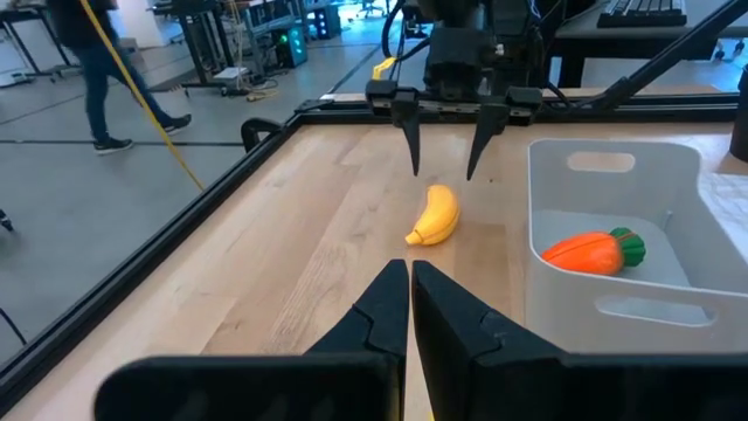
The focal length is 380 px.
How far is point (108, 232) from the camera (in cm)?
193.1
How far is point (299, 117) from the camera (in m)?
0.681
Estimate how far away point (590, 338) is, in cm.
24.5
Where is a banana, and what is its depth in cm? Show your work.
Location: (437, 221)
Endpoints: (422, 212), (455, 227)
Span in pixels = √((455 - 422)² + (227 - 212)²) = 36 px
Real span ≈ 3.6 cm
Depth = focal length · real span / span in pixels = 380 · 3.6 / 36 = 38.0 cm
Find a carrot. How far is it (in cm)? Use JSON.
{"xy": [596, 253], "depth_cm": 29.2}
